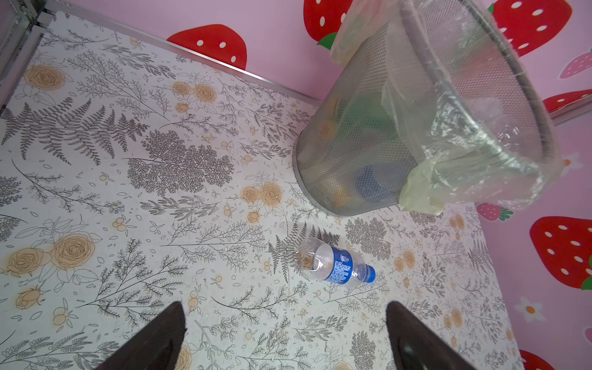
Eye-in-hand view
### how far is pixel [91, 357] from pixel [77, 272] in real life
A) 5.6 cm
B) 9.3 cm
B

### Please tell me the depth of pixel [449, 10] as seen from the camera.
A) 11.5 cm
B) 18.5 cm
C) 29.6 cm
C

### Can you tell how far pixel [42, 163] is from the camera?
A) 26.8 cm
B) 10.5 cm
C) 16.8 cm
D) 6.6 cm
A

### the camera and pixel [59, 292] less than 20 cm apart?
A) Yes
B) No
B

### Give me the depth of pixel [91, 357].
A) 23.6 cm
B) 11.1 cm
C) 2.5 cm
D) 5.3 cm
A

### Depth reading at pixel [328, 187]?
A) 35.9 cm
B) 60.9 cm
A

